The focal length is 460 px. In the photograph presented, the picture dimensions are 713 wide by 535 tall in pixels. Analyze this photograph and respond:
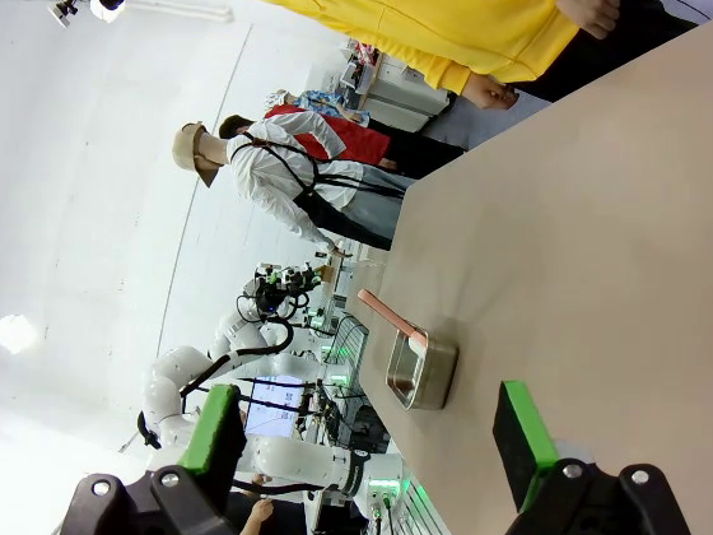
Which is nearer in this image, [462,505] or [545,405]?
[545,405]

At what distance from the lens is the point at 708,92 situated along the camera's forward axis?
0.948 feet

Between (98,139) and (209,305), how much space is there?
2222 mm

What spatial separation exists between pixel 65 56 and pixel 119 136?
1302 millimetres

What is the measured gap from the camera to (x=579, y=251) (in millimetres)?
448

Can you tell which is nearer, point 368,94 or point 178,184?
point 368,94

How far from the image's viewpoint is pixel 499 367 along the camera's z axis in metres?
0.551

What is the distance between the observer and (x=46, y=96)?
13.589ft

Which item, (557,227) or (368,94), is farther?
(368,94)

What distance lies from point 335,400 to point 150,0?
4895 mm

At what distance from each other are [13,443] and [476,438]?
4.560m

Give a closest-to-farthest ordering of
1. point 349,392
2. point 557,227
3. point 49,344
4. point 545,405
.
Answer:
point 545,405
point 557,227
point 349,392
point 49,344

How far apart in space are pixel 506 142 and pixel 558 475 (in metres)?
0.697

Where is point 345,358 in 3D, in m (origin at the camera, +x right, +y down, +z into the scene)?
(-0.063, 0.513, 2.562)

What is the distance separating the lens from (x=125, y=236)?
4.471 m

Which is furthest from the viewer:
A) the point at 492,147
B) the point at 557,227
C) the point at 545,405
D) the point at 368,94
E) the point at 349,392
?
the point at 368,94

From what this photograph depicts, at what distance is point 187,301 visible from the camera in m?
4.723

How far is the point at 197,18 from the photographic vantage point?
15.098 feet

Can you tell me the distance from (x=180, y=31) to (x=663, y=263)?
18.091ft

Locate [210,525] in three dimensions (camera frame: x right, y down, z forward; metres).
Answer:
(-0.029, 0.050, 0.077)

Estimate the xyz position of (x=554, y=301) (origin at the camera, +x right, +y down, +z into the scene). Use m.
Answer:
(0.217, 0.037, 0.472)

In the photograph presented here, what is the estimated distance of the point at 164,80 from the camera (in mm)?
4534

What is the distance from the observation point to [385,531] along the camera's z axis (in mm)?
1076
